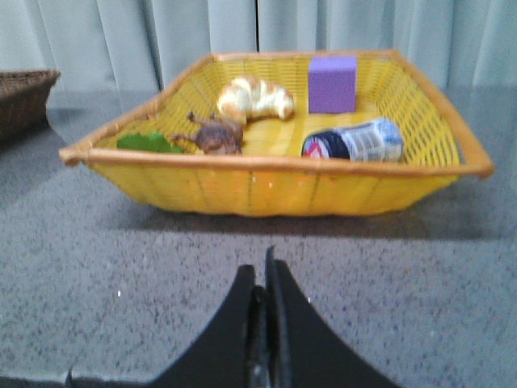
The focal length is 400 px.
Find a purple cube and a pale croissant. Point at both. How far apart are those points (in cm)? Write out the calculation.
Purple cube: at (331, 73), depth ≈ 49.8 cm
Pale croissant: at (250, 97), depth ≈ 50.7 cm
Offset in the image plane ≈ 10.5 cm
Depth offset = 50.7 - 49.8 = 0.9 cm
Straight-line distance = √(offset in the image plane² + depth offset²) = √(10.5² + 0.9²) = 10.5 cm
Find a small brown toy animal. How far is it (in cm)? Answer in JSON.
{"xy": [220, 135], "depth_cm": 39.4}
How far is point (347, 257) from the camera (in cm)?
26.7
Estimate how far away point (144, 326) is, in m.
0.220
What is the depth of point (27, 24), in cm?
75.4
